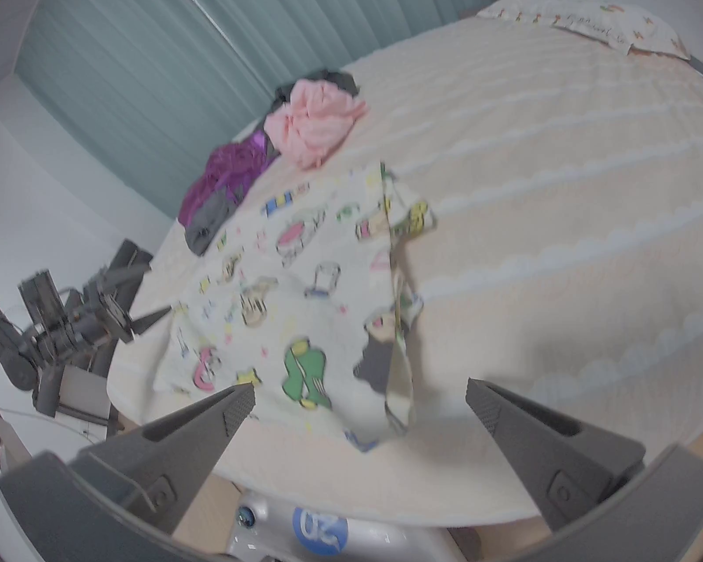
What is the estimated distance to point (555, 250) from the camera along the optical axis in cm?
11.6

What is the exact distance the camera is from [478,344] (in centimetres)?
12.0

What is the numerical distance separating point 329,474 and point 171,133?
7.019 feet

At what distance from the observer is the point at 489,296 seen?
12.8 cm

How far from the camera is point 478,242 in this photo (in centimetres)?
15.1

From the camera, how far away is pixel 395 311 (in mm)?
130

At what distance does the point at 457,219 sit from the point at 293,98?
34.2 cm

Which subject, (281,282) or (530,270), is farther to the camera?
(281,282)

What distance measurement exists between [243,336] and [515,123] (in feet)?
1.14

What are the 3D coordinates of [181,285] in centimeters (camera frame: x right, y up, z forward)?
(-35.1, -1.1, 40.4)

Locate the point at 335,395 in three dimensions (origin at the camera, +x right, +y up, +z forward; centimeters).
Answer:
(-0.9, -6.2, 11.6)

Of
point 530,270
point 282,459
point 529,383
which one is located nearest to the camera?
point 529,383

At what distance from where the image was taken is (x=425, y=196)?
0.20 meters

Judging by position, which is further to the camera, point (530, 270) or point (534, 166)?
point (534, 166)

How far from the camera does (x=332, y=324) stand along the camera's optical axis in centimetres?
14.1

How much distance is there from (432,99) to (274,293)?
14.34 inches

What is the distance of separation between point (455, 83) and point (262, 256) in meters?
0.41

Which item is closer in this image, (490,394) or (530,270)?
(490,394)

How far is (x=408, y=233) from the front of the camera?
0.18 m

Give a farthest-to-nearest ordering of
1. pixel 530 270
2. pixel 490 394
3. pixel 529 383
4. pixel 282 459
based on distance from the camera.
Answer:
pixel 282 459 → pixel 530 270 → pixel 529 383 → pixel 490 394

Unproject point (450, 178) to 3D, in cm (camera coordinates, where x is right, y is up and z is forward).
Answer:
(9.4, 9.7, 19.4)

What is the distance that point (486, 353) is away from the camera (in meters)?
0.12

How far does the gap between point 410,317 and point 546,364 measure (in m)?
0.09
